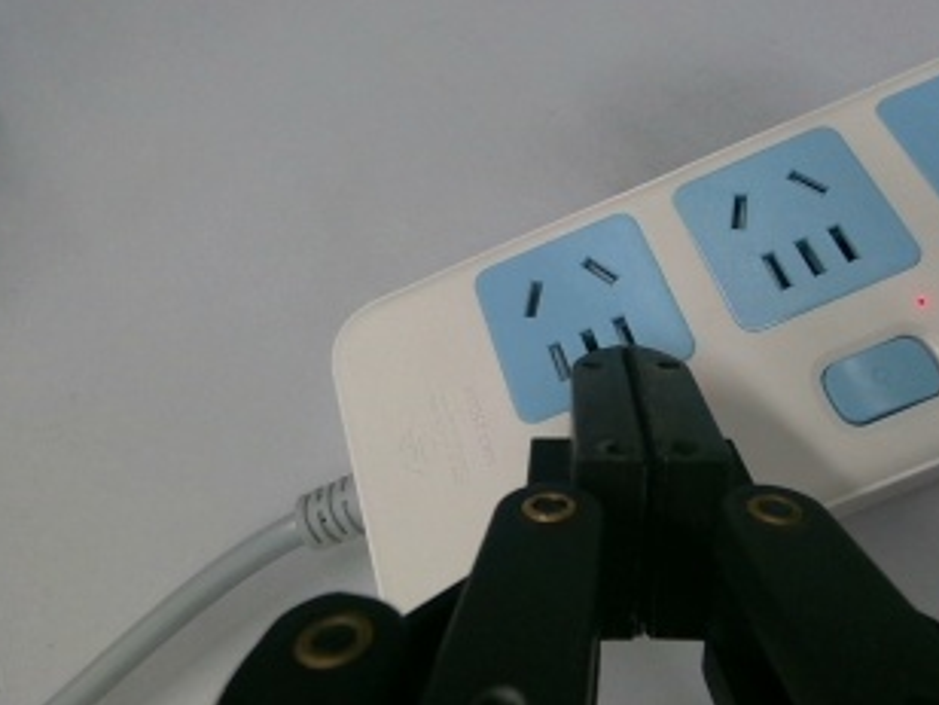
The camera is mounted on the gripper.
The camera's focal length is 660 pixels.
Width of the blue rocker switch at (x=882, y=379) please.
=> 1.1 cm.
